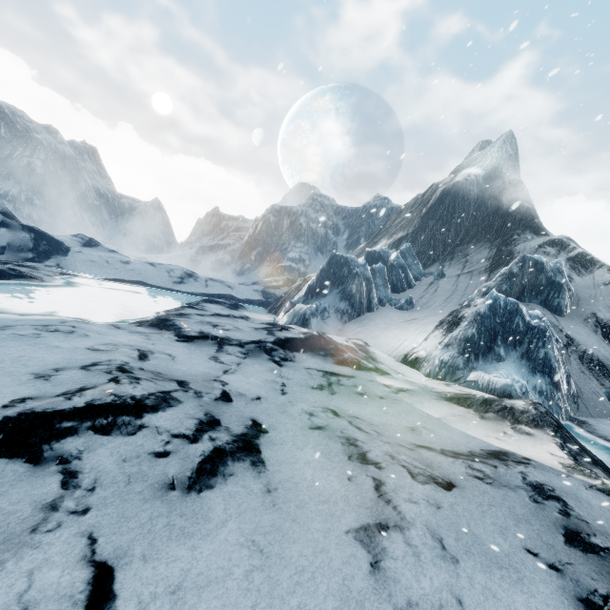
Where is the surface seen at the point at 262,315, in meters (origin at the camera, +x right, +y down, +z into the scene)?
(-4.04, 1.04, 29.05)

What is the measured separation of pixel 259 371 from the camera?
1092 cm

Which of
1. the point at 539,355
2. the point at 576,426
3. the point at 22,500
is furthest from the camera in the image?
the point at 539,355

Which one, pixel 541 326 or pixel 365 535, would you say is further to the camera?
pixel 541 326

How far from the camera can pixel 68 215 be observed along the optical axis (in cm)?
7175

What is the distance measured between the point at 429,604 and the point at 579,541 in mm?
3395

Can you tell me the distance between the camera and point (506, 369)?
16.4m

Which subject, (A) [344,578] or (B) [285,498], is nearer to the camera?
(A) [344,578]

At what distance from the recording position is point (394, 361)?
19.1 m

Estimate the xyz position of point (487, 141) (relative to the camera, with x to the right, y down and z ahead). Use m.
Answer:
(31.14, -27.89, 52.03)

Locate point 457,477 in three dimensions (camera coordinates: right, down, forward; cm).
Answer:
(319, 361, 640)

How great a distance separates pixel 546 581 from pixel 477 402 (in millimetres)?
7927

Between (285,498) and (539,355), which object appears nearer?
(285,498)

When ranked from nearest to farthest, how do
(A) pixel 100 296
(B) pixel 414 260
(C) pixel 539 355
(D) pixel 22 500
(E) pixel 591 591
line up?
(D) pixel 22 500 → (E) pixel 591 591 → (C) pixel 539 355 → (A) pixel 100 296 → (B) pixel 414 260

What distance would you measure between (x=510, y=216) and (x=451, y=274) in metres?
12.7

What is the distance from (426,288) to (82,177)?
91.0 m

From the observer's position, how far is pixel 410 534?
4645 millimetres

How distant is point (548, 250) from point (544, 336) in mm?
19358

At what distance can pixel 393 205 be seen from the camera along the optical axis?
7719 cm

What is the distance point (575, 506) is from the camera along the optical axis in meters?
5.81

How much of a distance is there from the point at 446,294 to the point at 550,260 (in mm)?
10609

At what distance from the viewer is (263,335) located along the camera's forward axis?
15016 mm

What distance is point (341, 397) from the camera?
1048 centimetres
